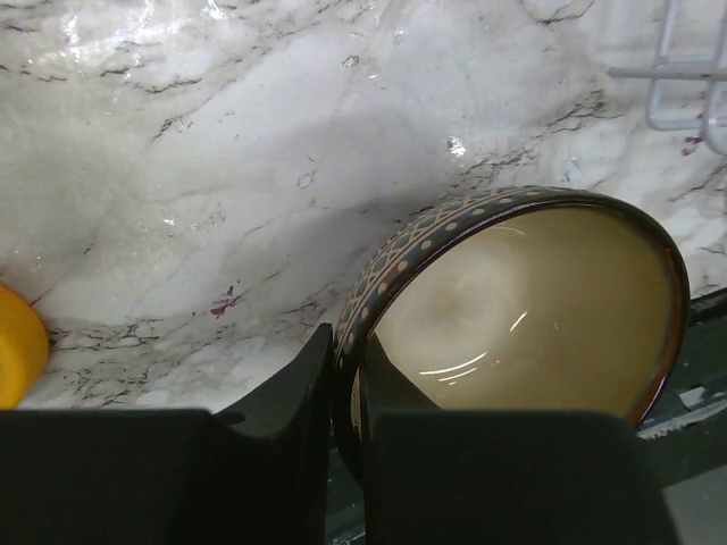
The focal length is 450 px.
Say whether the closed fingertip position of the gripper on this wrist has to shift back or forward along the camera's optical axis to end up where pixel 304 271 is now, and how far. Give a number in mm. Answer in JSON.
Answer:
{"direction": "forward", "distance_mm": 30}

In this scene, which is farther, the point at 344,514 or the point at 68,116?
the point at 68,116

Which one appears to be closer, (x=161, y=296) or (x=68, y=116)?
(x=68, y=116)

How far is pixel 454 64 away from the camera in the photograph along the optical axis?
0.16 meters

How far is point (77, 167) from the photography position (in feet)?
0.48

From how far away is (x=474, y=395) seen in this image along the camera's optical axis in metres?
0.17

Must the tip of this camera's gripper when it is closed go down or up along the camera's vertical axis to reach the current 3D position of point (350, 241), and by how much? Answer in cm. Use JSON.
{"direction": "up", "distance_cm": 3.3}

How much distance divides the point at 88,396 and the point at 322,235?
0.12 meters

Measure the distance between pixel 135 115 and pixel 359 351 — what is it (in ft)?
0.35

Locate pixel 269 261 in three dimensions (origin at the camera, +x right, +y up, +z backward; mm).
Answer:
(-38, 6, -174)

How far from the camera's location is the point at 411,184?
6.89 inches

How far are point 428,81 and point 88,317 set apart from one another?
6.09 inches

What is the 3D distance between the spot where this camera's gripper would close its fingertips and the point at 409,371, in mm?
38

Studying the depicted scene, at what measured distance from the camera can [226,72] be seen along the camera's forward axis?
14.6 centimetres

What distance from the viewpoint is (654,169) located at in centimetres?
19.8

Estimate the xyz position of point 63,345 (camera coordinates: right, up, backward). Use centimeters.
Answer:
(-11.6, -2.6, -16.9)

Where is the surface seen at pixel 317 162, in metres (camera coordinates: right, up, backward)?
(-0.018, 0.042, -0.164)

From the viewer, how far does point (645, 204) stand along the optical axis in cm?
20.4

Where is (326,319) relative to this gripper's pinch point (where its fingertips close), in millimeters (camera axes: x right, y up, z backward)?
(-11, 1, -41)

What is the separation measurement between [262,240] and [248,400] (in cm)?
9.4

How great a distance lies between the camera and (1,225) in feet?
0.49

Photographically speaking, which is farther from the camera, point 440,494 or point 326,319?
point 326,319

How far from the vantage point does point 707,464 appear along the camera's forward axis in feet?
0.96

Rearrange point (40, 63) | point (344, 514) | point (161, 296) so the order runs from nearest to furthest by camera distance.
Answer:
point (344, 514)
point (40, 63)
point (161, 296)

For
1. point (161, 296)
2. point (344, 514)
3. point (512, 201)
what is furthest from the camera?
point (161, 296)

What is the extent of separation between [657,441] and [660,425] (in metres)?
0.01

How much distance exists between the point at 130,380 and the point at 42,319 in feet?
0.13
